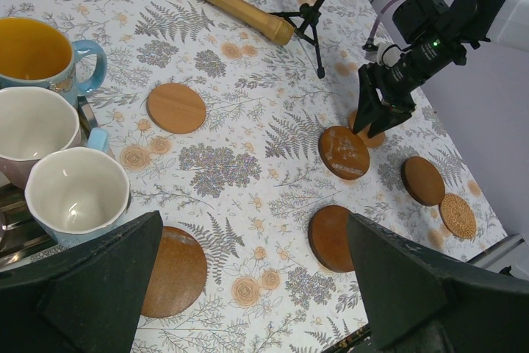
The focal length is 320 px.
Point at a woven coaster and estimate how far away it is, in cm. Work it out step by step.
Pixel: (458, 215)
Edges: (444, 196), (472, 238)
Span in pixels = √((472 − 444)² + (238 − 196)²) = 50 px
Real span ≈ 10.1 cm
Distance from the camera = focal length × real span ÷ span in pixels = 320 × 10.1 ÷ 50 = 64.6 cm
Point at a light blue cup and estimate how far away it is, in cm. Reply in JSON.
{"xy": [27, 55], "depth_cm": 35.6}
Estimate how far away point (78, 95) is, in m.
0.418
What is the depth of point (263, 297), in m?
0.431
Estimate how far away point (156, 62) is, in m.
0.514
